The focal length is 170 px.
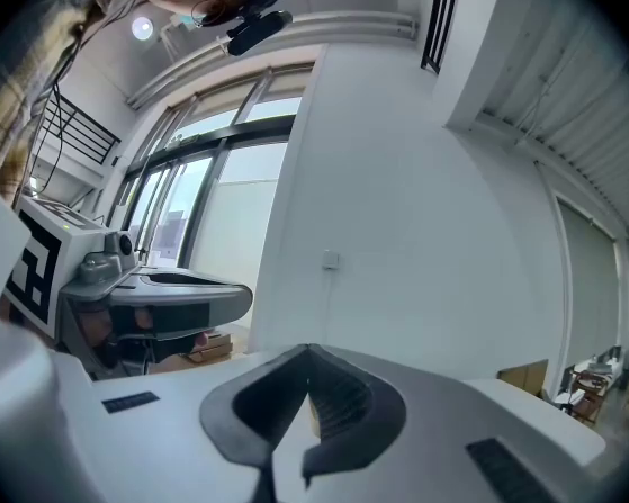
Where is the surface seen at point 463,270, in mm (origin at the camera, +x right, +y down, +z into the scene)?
(783, 92, 726)

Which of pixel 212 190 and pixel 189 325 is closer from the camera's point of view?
pixel 189 325

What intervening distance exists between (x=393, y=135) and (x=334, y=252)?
932mm

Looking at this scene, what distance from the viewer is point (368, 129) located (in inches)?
40.39

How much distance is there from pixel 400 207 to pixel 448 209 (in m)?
0.300

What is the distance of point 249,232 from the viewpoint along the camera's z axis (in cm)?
133.5

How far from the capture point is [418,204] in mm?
852

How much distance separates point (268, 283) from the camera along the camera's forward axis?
84.4 centimetres

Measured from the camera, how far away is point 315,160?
1016mm

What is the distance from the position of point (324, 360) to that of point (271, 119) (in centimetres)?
209.9

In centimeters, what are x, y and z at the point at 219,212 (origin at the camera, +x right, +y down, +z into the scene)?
(-89.1, -38.0, 146.5)

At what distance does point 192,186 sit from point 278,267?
160.2cm

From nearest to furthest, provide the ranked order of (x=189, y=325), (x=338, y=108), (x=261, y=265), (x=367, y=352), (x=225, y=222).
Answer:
(x=189, y=325)
(x=367, y=352)
(x=261, y=265)
(x=338, y=108)
(x=225, y=222)

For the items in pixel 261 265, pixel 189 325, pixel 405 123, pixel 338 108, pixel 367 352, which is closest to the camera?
pixel 189 325

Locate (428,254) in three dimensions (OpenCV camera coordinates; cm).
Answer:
(58.4, 1.3, 78.0)

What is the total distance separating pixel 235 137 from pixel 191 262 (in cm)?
142.3

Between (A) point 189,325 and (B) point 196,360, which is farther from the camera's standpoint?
(B) point 196,360

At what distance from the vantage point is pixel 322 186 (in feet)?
3.160

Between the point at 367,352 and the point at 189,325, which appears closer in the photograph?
the point at 189,325

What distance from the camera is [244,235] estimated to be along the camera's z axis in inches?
52.65

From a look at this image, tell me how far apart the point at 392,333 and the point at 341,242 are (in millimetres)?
514

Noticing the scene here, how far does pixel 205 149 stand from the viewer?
1723 millimetres

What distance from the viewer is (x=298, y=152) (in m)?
1.037
